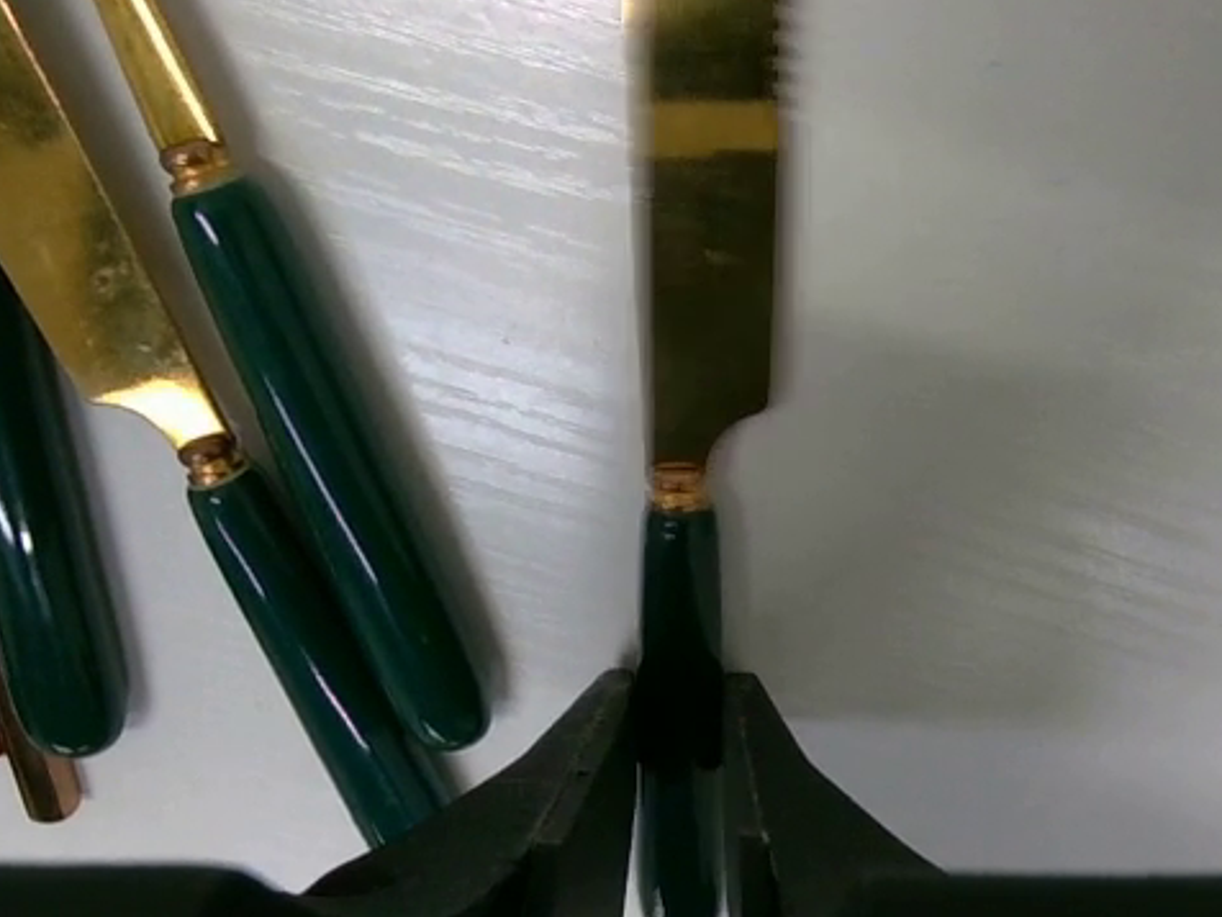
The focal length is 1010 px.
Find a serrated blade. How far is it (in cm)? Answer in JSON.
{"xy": [699, 8], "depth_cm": 10.3}
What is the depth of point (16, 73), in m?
0.105
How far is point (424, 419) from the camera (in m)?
0.129
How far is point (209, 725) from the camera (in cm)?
15.9
